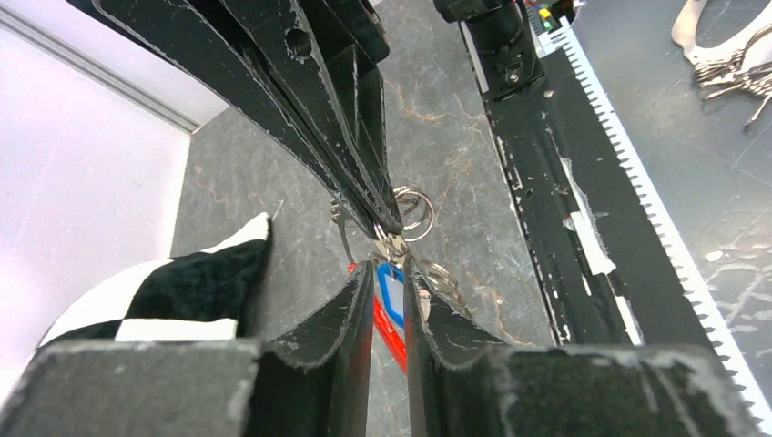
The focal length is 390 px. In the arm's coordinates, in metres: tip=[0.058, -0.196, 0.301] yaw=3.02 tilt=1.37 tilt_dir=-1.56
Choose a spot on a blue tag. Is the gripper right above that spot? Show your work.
Blue tag: pixel (390, 273)
Spot straight below the gripper: (560, 351)
Offset right in the image ≈ -0.011 m
Offset up in the image ≈ 0.005 m
Image right, in the arm's axes = (cos(yaw), sin(yaw)) = (cos(3.02), sin(3.02)) = (-0.993, 0.121)
Image up, in the arm's axes = (-sin(yaw), cos(yaw)) = (-0.121, -0.993)
Move = offset right * image right + offset up * image up = -0.011 * (-0.993, 0.121) + 0.005 * (-0.121, -0.993) = (0.010, -0.006) m
Target = tip + move = (0.058, -0.196) + (0.010, -0.006) = (0.068, -0.202) m
Distance to move = sqrt(0.010^2 + (-0.006)^2) = 0.012 m
Lined up (within 0.02 m)? 0.012 < 0.02, so yes
